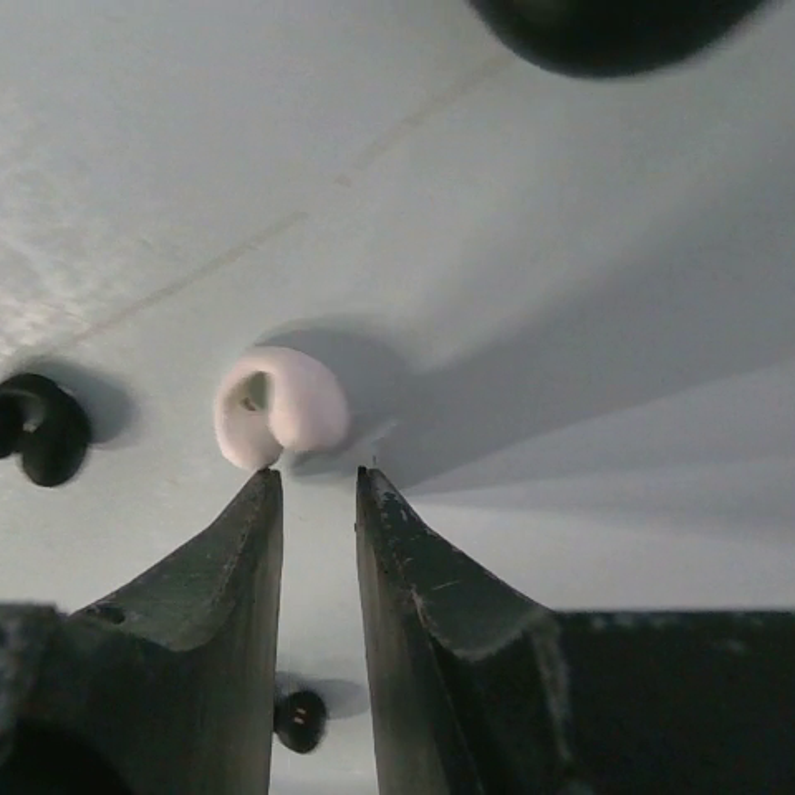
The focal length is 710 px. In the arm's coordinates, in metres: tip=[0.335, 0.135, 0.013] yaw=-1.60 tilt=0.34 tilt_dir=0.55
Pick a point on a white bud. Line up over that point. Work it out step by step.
White bud: pixel (310, 403)
Spot straight below the gripper: (320, 474)
Gap right in the picture ≈ -0.001 m
Gap up in the picture ≈ 0.022 m
Picture right, in the arm's axes = (cos(yaw), sin(yaw)) = (cos(-1.60), sin(-1.60)) = (-0.029, -1.000)
Picture up, in the arm's axes = (-sin(yaw), cos(yaw)) = (1.000, -0.029)
Move = gap right · picture right + gap up · picture up = -0.001 · (-0.029, -1.000) + 0.022 · (1.000, -0.029) = (0.022, 0.000) m
Target = tip + move = (0.335, 0.135) + (0.022, 0.000) = (0.357, 0.135) m
Distance to move = √(0.022² + 0.000²) = 0.022 m
Already lined up (within 0.02 m)? 0.022 ≥ 0.02, so no
